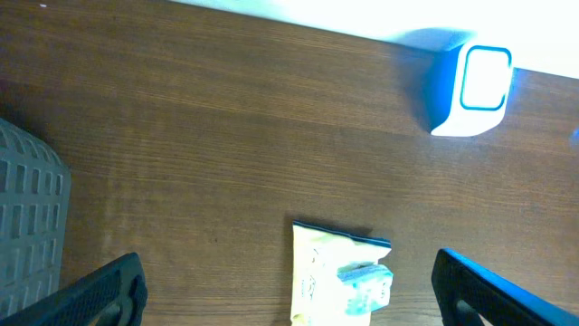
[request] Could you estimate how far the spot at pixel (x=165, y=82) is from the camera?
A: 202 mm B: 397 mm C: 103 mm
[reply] B
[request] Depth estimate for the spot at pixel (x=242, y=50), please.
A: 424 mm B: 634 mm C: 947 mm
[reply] A
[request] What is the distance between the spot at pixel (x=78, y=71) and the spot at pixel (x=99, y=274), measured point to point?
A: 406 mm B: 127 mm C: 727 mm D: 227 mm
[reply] A
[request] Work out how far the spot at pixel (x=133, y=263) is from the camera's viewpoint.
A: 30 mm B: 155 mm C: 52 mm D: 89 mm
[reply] D
